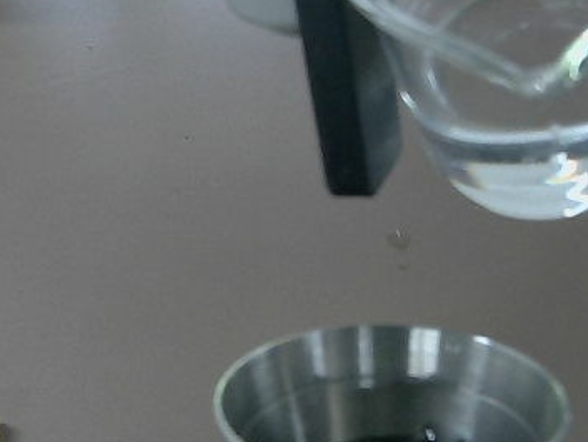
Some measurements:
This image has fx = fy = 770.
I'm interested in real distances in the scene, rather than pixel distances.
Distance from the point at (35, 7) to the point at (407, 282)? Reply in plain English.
Looks like 483 mm.

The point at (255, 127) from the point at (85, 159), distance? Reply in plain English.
They're about 114 mm apart.

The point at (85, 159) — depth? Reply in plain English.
That's 515 mm.

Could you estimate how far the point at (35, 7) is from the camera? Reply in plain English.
710 mm, roughly.

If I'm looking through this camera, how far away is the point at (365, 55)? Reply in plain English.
Roughly 115 mm.

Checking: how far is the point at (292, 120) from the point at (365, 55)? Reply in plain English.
I'd say 412 mm.

